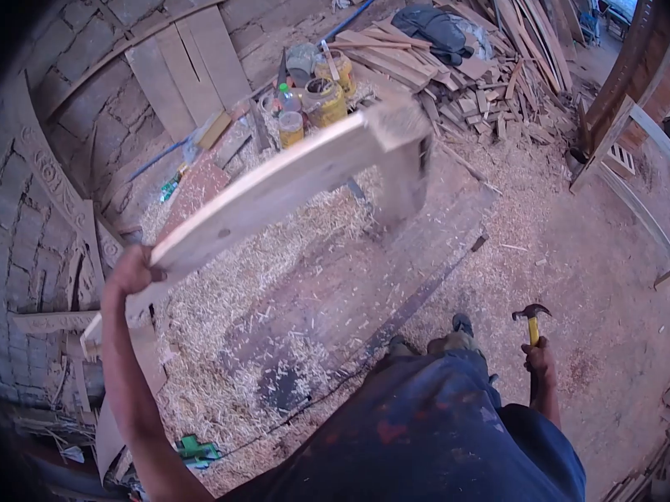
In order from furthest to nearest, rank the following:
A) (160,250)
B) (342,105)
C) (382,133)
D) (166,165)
(166,165) > (342,105) > (160,250) > (382,133)

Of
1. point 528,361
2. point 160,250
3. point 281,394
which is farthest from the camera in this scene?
point 281,394

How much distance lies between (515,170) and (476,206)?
2.420ft

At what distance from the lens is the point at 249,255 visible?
926 millimetres

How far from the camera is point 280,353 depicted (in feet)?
2.610

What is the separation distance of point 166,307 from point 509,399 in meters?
1.880

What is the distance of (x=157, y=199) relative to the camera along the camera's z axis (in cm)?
102.1

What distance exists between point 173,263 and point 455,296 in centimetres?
139.9

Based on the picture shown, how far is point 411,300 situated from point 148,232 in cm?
131.3

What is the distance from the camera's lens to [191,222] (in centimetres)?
36.8

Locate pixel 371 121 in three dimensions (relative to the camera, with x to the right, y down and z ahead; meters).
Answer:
(0.045, -0.166, 0.298)

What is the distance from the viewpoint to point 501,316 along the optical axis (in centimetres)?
125.4

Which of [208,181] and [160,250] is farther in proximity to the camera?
[208,181]

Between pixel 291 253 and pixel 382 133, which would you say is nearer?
pixel 382 133

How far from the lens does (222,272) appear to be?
0.944 meters

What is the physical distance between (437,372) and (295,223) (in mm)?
671

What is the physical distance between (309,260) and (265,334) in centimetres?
29.7

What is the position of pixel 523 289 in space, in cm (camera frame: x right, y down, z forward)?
(114.3, 23.0, 124.6)

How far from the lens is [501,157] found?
1.117 meters

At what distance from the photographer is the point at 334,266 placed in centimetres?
83.1

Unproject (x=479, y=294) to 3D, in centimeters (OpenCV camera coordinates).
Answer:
(83.9, 25.4, 131.4)

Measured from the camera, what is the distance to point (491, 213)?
4.129 feet
